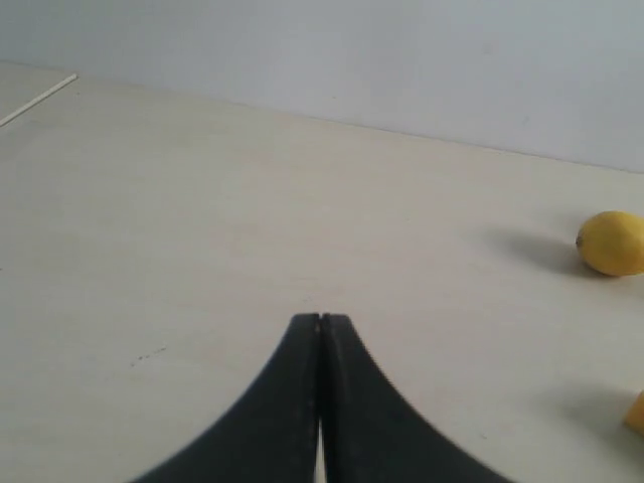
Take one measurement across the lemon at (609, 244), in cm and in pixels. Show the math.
Physical size ≈ 5.8 cm
Endpoints: (609, 211), (609, 276)
Apparent size = 276 − 211 = 65 px
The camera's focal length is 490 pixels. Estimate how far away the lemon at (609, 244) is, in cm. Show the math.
Depth = focal length × physical size / apparent size = 490 × 5.8 / 65 = 43.7 cm
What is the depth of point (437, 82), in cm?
63.6
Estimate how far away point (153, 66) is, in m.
0.664
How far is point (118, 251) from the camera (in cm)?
40.0
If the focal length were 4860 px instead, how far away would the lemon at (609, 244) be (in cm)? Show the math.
Depth = focal length × physical size / apparent size = 4860 × 5.8 / 65 = 433.7 cm
